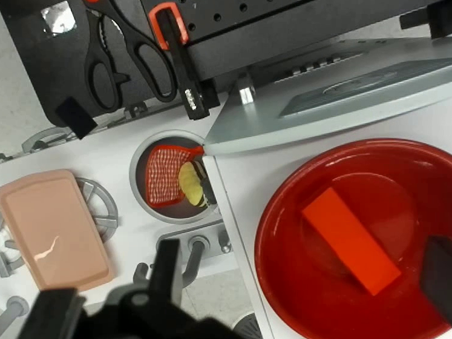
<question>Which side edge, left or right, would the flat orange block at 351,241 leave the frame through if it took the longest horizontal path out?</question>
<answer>left</answer>
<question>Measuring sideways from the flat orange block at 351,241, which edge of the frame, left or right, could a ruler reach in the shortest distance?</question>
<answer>right</answer>
